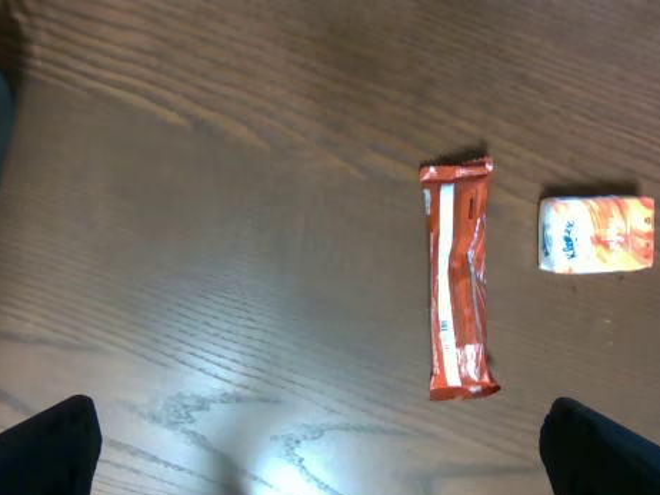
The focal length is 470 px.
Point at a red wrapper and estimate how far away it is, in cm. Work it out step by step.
Position in the image: (456, 185)
Edge pixels: (456, 166), (463, 397)
Size in the image = sqrt((463 - 456)^2 + (397 - 166)^2) = 231 px
Real size ≈ 17.8 cm
Depth = focal length * real size / size in the image = 470 * 17.8 / 231 = 36.2 cm
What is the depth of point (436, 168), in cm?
34.8
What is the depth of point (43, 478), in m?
0.078
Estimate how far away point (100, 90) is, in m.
0.342
